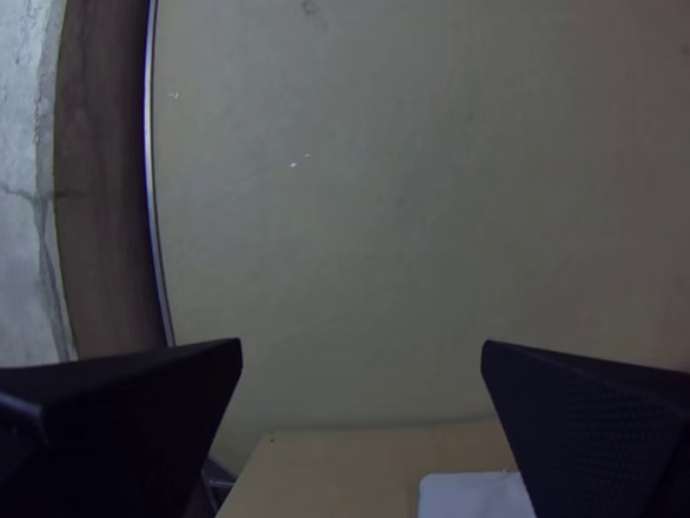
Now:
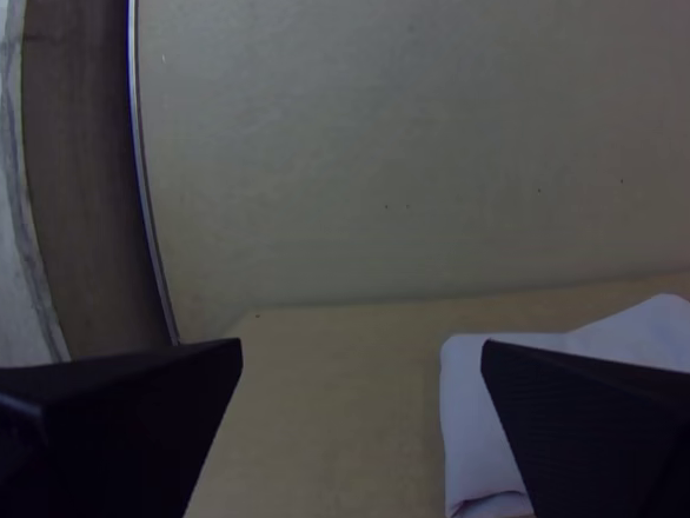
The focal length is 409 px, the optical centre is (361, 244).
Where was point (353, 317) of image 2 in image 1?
[354, 443]
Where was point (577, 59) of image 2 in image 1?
[545, 220]
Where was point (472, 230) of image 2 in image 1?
[449, 369]
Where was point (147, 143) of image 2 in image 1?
[170, 286]
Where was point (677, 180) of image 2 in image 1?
[629, 312]
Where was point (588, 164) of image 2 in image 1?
[548, 310]
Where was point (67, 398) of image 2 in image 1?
on the gripper
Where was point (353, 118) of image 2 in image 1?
[352, 281]
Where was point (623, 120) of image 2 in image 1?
[582, 269]
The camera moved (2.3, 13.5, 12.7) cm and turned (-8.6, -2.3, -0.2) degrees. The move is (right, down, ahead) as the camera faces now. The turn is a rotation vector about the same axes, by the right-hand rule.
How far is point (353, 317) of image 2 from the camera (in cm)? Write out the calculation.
Same point in image 1: (354, 443)
Lens distortion: too large to triangulate
Depth by eye ~ 52.2 cm
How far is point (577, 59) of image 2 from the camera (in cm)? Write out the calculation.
Same point in image 1: (545, 220)
Lens distortion: too large to triangulate
Depth by eye ~ 48.6 cm
